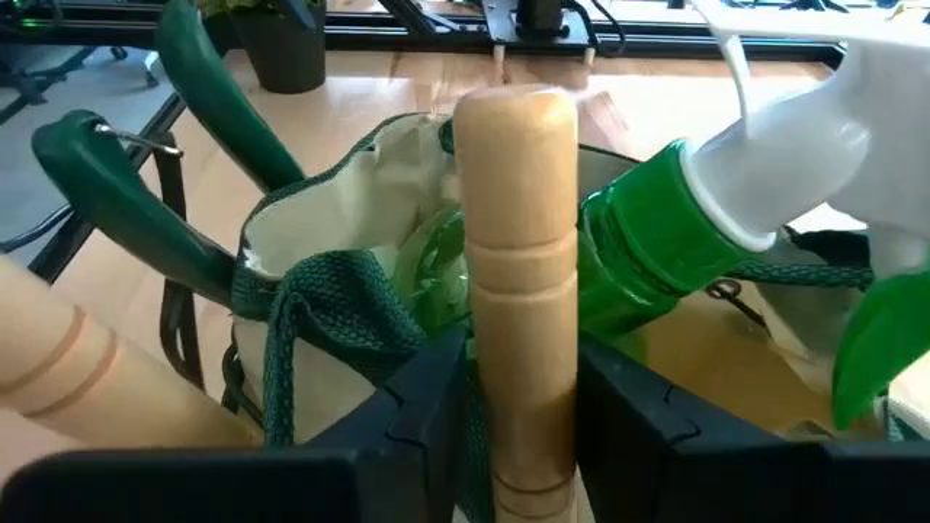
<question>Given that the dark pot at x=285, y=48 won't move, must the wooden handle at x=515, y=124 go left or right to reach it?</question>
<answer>left</answer>
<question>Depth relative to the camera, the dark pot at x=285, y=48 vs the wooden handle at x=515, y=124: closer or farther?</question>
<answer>farther</answer>
